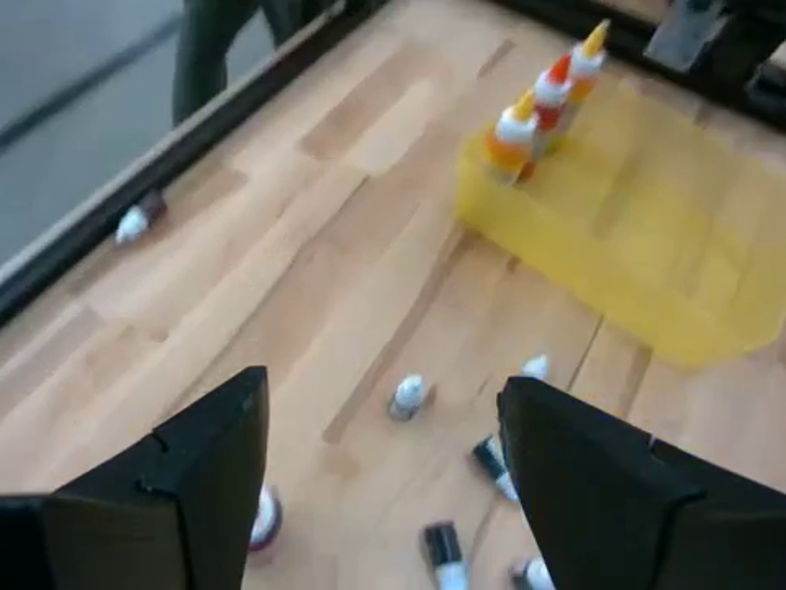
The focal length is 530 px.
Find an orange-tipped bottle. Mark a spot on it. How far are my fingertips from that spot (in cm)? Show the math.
Where the fingertips would meet: pixel (391, 392), depth ≈ 11.0 cm
Orange-tipped bottle: pixel (510, 138), depth ≈ 39.0 cm
Ahead = object depth − fingertip depth = 39.0 − 11.0 = 28.0 cm
Right of the fingertips ≈ 11.4 cm
Down from the fingertips ≈ -13.8 cm
Total distance = √(ahead² + right² + down²) = √(28.0² + 11.4² + (-13.8)²) = 33.2 cm
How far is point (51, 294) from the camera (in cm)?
39.3
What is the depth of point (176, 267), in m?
0.413
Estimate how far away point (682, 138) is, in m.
0.472
